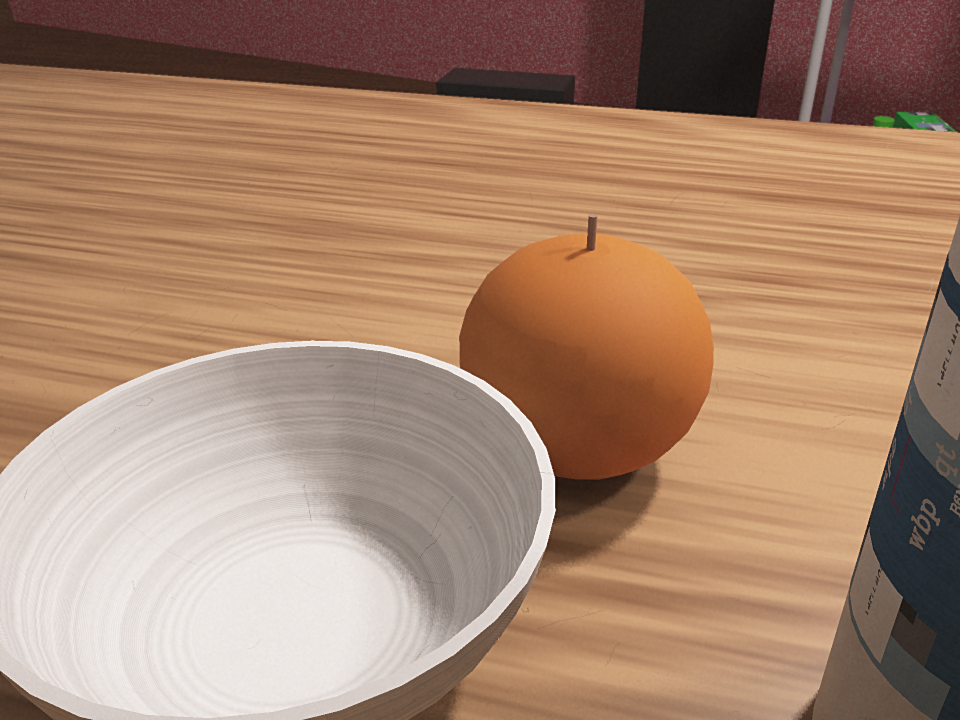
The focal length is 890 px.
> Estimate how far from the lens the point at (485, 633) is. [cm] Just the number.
16.8
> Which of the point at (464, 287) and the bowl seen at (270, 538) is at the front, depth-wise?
bowl seen at (270, 538)
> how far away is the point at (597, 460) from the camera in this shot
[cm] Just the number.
24.7
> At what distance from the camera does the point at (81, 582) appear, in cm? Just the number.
21.5
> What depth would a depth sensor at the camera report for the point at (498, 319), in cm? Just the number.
24.6
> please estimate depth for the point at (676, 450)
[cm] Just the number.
28.8
